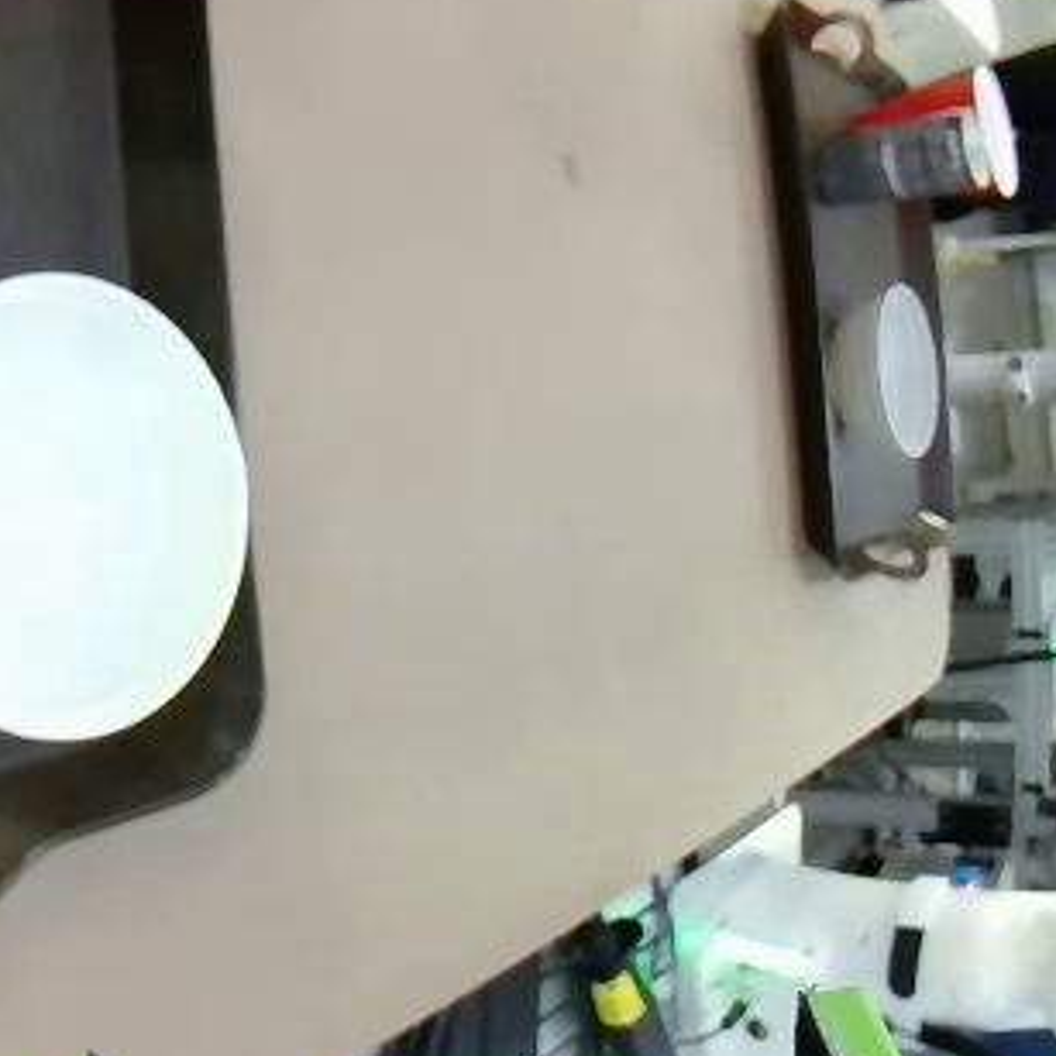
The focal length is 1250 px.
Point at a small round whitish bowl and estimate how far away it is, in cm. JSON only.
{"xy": [882, 362], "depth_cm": 75.9}
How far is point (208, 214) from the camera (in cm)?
36.7
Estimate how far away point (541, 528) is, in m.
0.547
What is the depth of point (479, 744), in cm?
51.2
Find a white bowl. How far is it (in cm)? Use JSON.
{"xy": [42, 476], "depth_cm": 28.8}
